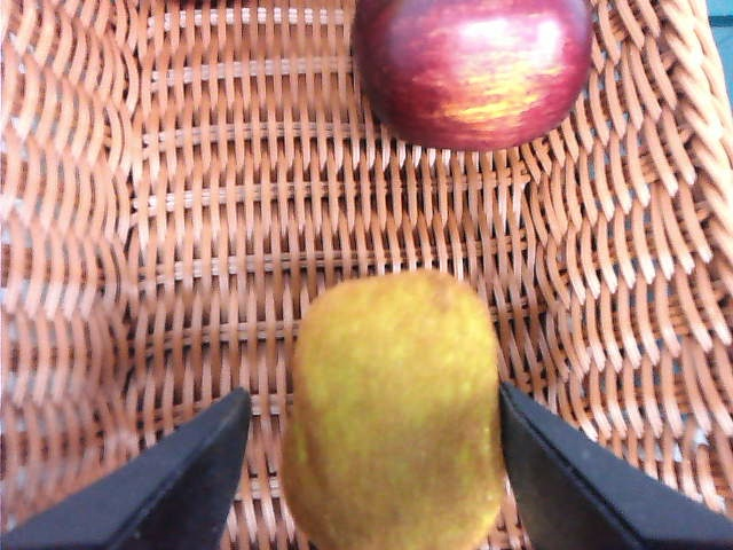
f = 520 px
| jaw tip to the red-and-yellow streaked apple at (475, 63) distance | 86 mm |
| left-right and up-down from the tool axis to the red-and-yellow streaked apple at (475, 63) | 24 mm right, 75 mm up |
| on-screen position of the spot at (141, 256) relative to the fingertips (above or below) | above |
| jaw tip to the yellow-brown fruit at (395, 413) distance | 14 mm |
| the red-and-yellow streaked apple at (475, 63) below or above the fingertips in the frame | above |
